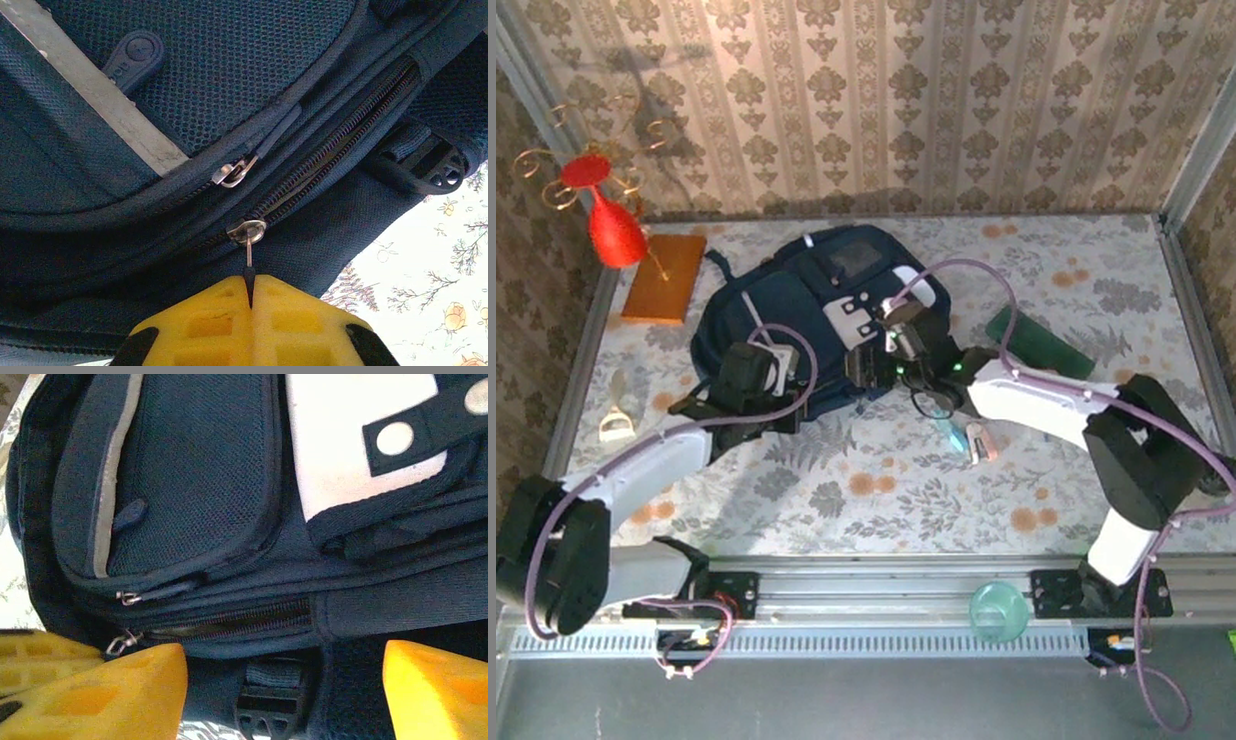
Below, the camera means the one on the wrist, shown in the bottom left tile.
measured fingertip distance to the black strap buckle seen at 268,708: 2.4 inches.
